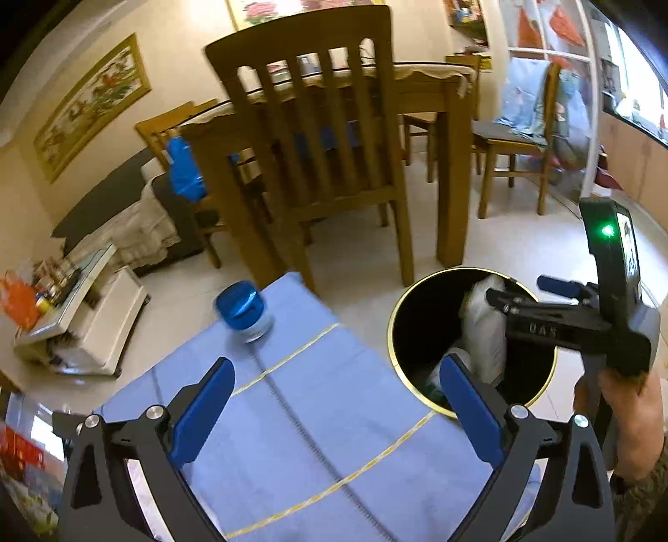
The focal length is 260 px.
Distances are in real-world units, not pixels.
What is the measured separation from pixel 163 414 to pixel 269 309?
0.971ft

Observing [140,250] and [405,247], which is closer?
[405,247]

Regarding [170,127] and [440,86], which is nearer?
[440,86]

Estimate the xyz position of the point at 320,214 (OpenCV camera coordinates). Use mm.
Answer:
(-44, -206, 703)

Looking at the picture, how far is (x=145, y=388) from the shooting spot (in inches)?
11.27

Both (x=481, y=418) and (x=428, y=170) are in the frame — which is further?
(x=428, y=170)

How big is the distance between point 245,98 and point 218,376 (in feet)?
2.01

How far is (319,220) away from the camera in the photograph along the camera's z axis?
1.40 meters

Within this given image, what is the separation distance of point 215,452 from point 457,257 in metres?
0.99

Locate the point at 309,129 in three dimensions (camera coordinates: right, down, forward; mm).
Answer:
(-64, -378, 525)

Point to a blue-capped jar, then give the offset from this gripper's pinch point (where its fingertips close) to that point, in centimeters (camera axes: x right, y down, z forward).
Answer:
[244, 312], offset (-10.8, -0.5, 15.8)

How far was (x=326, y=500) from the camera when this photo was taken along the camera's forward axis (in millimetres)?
169

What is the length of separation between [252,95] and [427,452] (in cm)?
71.8

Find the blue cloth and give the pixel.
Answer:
[317, 408]

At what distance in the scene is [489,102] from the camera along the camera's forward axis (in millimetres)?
1279

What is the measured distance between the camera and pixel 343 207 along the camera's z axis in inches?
27.23

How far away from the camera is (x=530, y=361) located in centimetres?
28.8

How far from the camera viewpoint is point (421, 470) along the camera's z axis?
0.17 meters

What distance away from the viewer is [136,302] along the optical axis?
115.3cm
